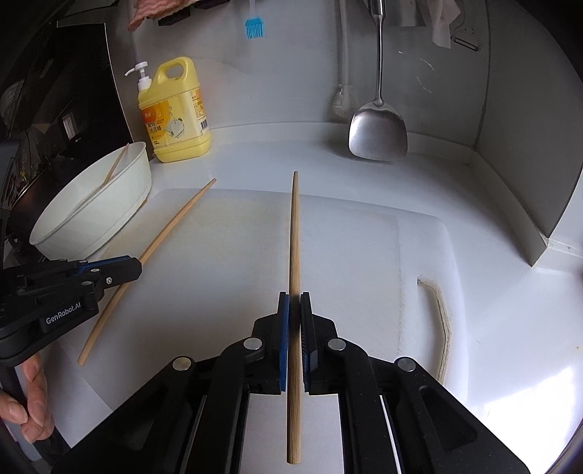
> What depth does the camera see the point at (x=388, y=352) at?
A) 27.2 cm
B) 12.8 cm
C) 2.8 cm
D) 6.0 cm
B) 12.8 cm
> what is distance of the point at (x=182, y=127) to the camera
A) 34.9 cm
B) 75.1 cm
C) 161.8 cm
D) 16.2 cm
A) 34.9 cm
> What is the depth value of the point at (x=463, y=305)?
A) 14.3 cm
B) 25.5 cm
A) 14.3 cm
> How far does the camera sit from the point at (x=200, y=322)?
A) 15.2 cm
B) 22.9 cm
A) 15.2 cm
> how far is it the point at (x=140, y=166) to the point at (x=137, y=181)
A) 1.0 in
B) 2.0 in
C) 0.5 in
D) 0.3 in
A) 1.0 in
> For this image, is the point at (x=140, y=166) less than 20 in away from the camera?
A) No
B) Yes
B) Yes
